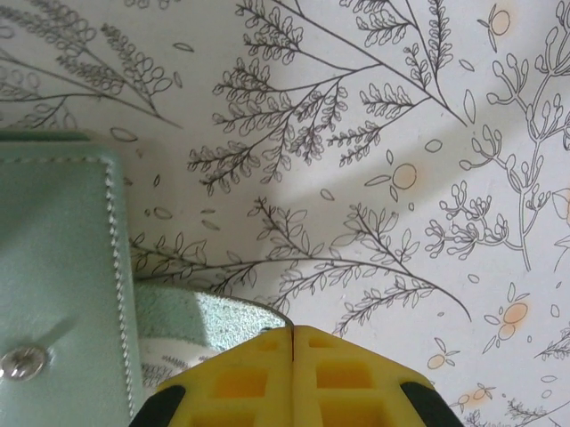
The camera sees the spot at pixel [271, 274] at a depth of 116mm.
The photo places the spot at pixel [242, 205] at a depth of 105mm.
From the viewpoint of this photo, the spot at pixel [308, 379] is 65mm away.
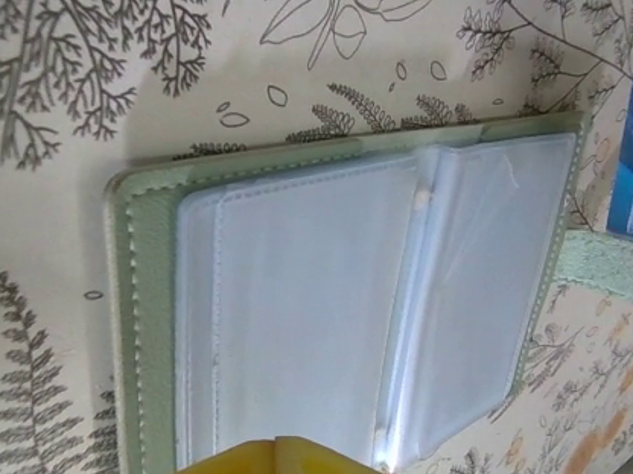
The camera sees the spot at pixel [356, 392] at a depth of 149mm.
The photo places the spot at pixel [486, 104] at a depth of 159mm.
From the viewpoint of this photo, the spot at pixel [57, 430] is 102mm away.
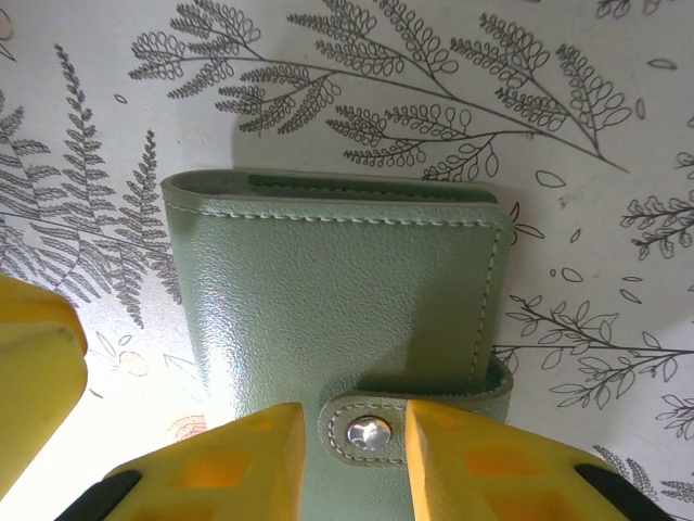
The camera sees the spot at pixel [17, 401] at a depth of 70mm.
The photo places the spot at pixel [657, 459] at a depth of 113mm.
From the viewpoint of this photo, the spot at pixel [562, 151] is 87mm away.
